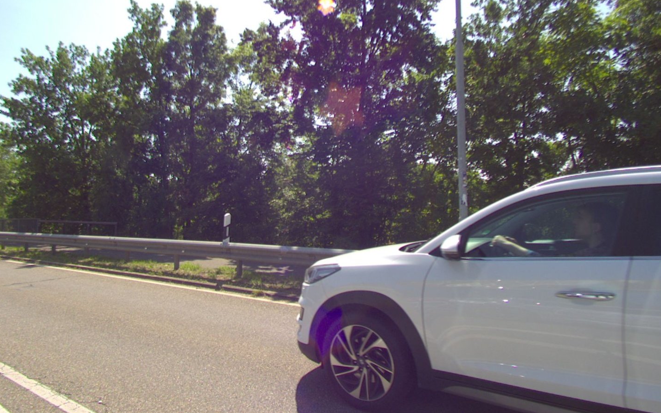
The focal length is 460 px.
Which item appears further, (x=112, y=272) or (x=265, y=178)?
(x=265, y=178)

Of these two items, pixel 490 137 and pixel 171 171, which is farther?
pixel 171 171

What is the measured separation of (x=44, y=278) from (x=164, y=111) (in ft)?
33.8

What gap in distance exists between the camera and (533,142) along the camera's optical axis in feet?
42.0

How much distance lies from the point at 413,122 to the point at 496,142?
2.30m

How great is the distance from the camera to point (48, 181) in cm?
2265

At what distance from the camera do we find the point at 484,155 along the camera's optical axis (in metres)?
14.9

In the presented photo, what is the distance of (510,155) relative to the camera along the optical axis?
1289 centimetres

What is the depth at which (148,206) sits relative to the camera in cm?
1920

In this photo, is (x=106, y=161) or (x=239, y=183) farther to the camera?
(x=106, y=161)

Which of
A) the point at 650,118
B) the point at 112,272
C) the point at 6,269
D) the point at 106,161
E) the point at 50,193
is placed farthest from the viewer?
the point at 50,193

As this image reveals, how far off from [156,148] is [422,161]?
999cm

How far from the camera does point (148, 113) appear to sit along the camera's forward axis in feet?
58.4

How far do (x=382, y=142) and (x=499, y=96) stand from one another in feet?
11.1

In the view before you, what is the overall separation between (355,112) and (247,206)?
4990mm

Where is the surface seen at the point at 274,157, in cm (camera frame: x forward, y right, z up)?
(1749, -217, 182)

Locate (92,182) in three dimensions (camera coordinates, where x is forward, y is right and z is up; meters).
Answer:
(22.12, -11.97, 1.15)

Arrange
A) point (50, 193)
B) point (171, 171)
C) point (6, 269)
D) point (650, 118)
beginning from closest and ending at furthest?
1. point (650, 118)
2. point (6, 269)
3. point (171, 171)
4. point (50, 193)

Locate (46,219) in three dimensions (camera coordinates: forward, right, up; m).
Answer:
(25.71, -16.76, -0.77)

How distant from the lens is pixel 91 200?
70.4 feet

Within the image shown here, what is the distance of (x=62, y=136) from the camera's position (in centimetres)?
2475

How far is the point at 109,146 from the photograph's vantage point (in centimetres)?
2085

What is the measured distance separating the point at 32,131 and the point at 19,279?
13359 mm
